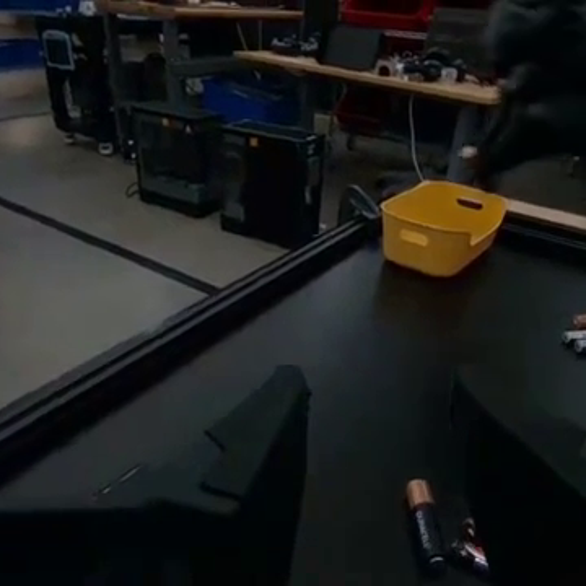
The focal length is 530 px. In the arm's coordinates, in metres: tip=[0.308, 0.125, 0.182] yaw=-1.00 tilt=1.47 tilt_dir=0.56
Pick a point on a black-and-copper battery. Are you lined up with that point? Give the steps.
Black-and-copper battery: pixel (425, 529)
Where the gripper would land, going straight down: below the picture
Gap right in the picture ~ 0.060 m
Gap up in the picture ~ 0.108 m
Picture right, in the arm's axes = (cos(yaw), sin(yaw)) = (cos(-1.00), sin(-1.00)) = (0.540, -0.841)
Picture up, in the arm's axes = (-sin(yaw), cos(yaw)) = (0.841, 0.540)
Move = gap right * picture right + gap up * picture up = 0.060 * (0.540, -0.841) + 0.108 * (0.841, 0.540) = (0.123, 0.008) m
Target = tip + move = (0.308, 0.125) + (0.123, 0.008) = (0.431, 0.133) m
Length of the move = sqrt(0.123**2 + 0.008**2) = 0.123 m
Lined up (within 0.02 m)? 0.123 >= 0.02, so no
